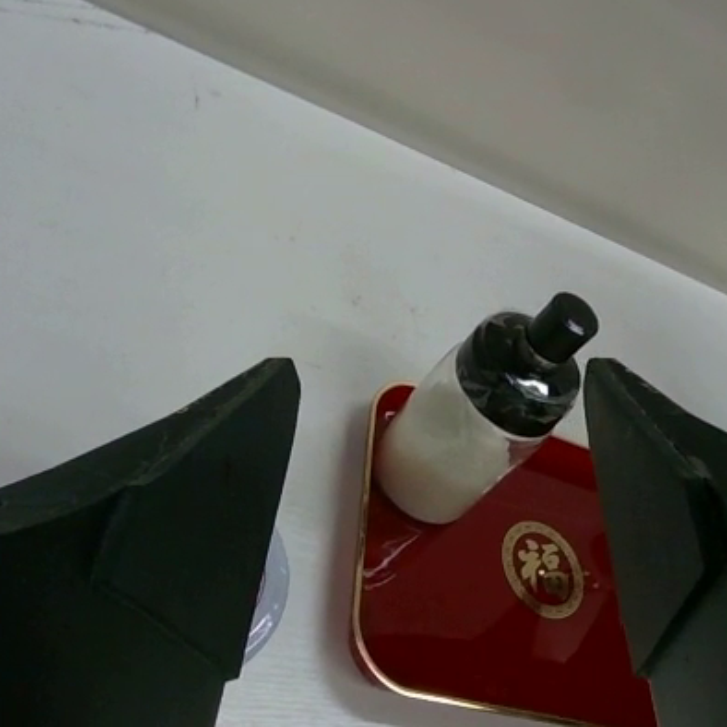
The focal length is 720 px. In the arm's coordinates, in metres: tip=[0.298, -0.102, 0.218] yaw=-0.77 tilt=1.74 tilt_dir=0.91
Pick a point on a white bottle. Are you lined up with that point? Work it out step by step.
White bottle: pixel (500, 417)
Spot straight below the gripper: (146, 711)
Error right in the picture: about 0.094 m
Error up in the picture: about 0.109 m
Picture right, in the arm's axes = (cos(yaw), sin(yaw)) = (cos(-0.77), sin(-0.77)) = (0.718, -0.696)
Picture up, in the arm's axes = (-sin(yaw), cos(yaw)) = (0.696, 0.718)
Move = error right * picture right + error up * picture up = 0.094 * (0.718, -0.696) + 0.109 * (0.696, 0.718) = (0.143, 0.013) m
Goal = tip + move = (0.298, -0.102) + (0.143, 0.013) = (0.441, -0.089) m
Length of the move = sqrt(0.143^2 + 0.013^2) = 0.144 m
Lined up (within 0.02 m)? 0.144 >= 0.02, so no
